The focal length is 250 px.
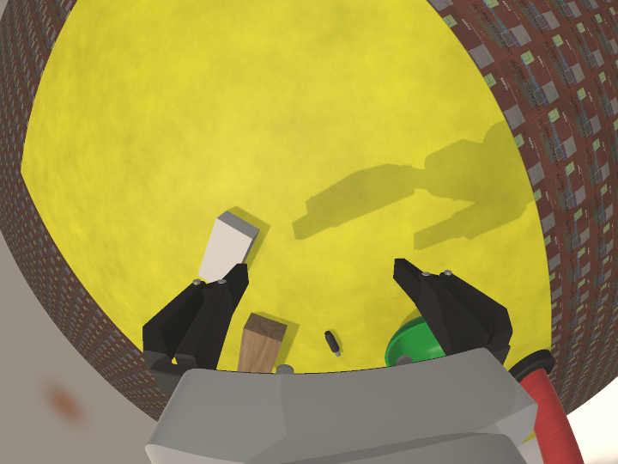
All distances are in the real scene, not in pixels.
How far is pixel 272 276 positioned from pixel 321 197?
88 mm

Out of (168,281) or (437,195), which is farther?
(168,281)

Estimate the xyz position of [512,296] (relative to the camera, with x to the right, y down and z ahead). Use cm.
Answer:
(21.1, 6.7, 19.3)

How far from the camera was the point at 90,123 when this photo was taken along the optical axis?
190 mm

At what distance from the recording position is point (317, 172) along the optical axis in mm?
180

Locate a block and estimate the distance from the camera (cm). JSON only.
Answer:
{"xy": [227, 246], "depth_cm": 19.8}

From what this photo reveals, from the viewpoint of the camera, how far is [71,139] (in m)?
0.20

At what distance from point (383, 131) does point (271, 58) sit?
0.10 m

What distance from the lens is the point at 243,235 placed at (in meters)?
0.19

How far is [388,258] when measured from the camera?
0.20m

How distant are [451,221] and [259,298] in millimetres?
189

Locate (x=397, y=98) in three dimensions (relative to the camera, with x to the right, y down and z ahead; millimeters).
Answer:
(61, -92, 148)

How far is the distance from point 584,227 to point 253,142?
4.699 feet

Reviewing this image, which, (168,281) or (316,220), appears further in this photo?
(168,281)

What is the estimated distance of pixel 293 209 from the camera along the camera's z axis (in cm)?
19.5

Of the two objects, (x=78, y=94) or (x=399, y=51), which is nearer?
(x=399, y=51)

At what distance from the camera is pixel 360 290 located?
216 millimetres

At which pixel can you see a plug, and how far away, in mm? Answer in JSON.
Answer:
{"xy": [332, 343], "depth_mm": 238}

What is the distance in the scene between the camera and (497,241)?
0.17 metres
